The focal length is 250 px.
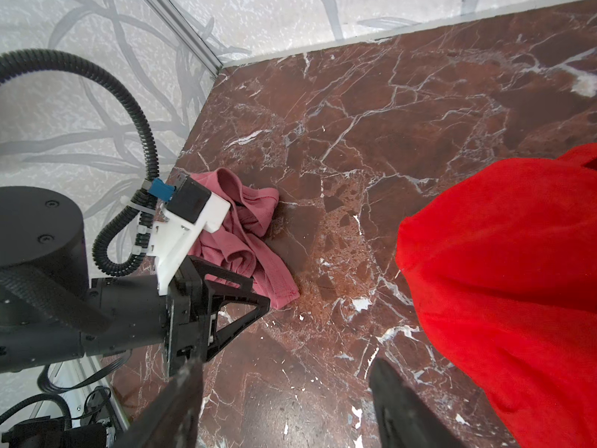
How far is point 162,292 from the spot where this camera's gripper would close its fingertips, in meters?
0.15

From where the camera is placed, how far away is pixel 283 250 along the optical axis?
0.37 metres

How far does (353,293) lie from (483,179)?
0.16m

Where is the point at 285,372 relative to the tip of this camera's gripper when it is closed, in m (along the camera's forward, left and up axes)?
(0.215, 0.010, -0.119)

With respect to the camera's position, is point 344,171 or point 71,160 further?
point 71,160

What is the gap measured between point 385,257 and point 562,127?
0.20 metres

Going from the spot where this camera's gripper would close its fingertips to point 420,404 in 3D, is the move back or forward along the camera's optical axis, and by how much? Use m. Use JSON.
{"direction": "back", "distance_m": 0.022}

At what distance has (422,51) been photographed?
0.36 metres

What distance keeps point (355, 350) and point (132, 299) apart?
224 mm

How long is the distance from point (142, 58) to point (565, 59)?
0.74m

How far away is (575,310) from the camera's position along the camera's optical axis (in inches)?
6.54

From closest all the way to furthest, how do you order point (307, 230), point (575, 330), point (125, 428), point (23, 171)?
point (575, 330) → point (307, 230) → point (125, 428) → point (23, 171)

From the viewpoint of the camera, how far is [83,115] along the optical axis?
0.52m

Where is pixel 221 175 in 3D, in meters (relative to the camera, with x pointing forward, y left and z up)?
(0.423, 0.132, 0.077)

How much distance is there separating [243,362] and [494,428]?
26.7 cm

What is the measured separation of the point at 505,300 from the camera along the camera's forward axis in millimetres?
179

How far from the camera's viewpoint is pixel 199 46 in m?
0.65

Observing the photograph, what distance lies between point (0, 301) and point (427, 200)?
353 millimetres

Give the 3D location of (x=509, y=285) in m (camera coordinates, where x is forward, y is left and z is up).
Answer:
(0.182, -0.144, -0.039)

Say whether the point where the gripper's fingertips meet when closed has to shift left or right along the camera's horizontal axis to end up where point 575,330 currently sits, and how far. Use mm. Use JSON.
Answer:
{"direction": "right", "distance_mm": 169}

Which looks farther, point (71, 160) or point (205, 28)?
point (205, 28)

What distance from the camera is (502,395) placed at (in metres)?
0.18

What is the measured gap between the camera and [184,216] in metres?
0.20

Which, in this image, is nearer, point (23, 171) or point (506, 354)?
point (506, 354)

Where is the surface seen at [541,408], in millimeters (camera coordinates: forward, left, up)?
(172, -156, -111)

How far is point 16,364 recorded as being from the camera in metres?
0.15

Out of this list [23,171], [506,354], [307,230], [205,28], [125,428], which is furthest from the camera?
[205,28]
